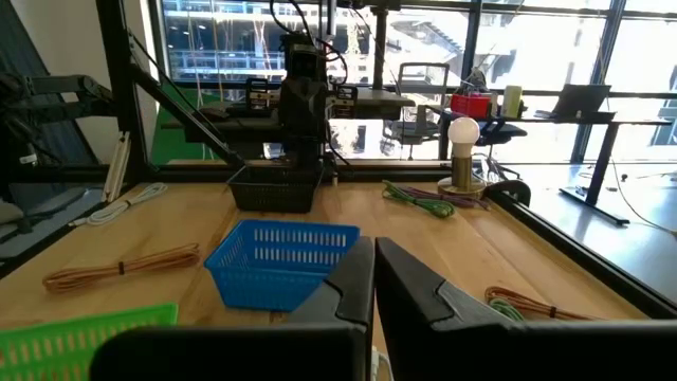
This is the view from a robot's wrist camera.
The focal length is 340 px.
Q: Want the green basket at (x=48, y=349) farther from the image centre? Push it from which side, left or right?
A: Right.
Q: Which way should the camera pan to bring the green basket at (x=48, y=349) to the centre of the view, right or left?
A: Left.
